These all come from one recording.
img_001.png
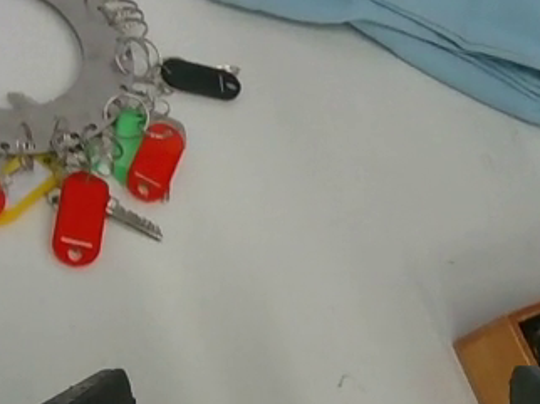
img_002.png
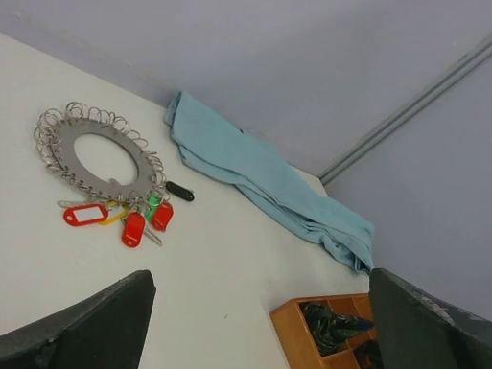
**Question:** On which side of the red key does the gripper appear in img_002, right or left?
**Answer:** right

